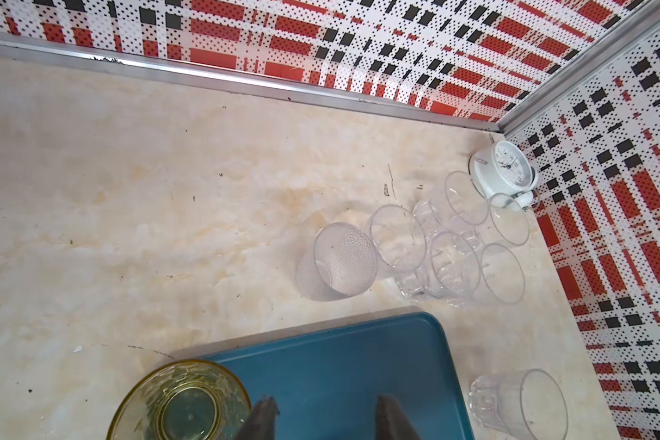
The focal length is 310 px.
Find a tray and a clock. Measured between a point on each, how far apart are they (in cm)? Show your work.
Tray: pixel (326, 372), depth ~ 38.1 cm
Clock: pixel (502, 172), depth ~ 59.0 cm
Difference in the image plane ~ 42.9 cm
Depth difference = 59.0 - 38.1 = 20.9 cm
Straight-line distance = sqrt(difference in the image plane**2 + depth difference**2) = sqrt(42.9**2 + 20.9**2) = 47.7 cm
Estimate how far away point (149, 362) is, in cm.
31.6
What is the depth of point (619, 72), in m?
0.588
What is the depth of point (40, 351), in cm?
28.6
